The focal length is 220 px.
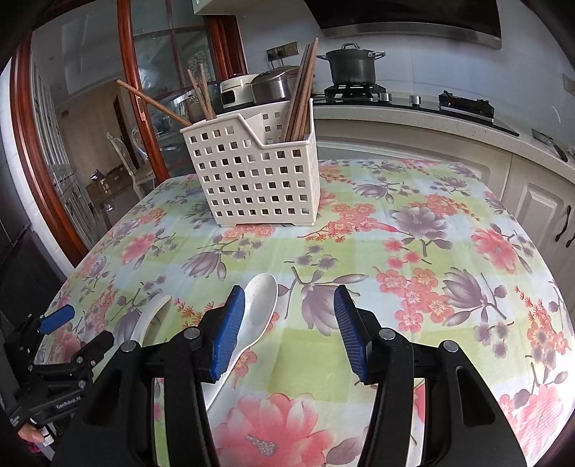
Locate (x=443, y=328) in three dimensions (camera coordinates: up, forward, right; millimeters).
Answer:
(-75, 139, 127)

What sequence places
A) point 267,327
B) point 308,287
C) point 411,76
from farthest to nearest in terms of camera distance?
1. point 411,76
2. point 308,287
3. point 267,327

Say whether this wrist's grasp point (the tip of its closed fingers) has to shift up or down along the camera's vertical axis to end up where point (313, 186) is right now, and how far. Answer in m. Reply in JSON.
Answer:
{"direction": "up", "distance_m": 0.095}

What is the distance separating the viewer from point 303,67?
225 mm

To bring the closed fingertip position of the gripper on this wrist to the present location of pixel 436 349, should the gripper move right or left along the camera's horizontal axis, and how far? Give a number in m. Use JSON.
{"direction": "right", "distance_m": 0.059}

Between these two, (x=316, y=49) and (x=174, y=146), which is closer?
(x=316, y=49)

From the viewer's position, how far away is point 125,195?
3262 millimetres

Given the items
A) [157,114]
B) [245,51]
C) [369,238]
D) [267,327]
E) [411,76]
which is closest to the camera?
[267,327]

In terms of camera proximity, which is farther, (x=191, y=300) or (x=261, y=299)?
(x=191, y=300)

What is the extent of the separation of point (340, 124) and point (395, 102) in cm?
19.9

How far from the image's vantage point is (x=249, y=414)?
0.12 m

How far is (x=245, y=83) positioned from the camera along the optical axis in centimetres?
104.0

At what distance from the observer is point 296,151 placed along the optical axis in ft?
0.71

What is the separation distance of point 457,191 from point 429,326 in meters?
0.27

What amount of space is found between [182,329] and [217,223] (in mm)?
163

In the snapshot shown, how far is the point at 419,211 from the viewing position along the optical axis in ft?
0.88

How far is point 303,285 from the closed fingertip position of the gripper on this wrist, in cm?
7.8

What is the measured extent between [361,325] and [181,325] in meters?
0.17

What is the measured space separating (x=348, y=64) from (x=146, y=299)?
3.068ft

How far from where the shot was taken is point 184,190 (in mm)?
469

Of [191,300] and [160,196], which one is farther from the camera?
[160,196]

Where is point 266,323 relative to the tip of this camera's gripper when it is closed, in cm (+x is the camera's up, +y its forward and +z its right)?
(-3.4, 4.3, -2.0)

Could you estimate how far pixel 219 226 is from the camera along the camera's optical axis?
12.33 inches

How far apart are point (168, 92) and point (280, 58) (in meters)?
0.77

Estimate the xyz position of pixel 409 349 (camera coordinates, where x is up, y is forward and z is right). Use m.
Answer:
(-0.040, 0.064, 0.043)

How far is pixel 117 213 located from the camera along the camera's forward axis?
261.9 centimetres

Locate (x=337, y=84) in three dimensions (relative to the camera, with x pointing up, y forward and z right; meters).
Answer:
(0.620, 0.733, 0.196)
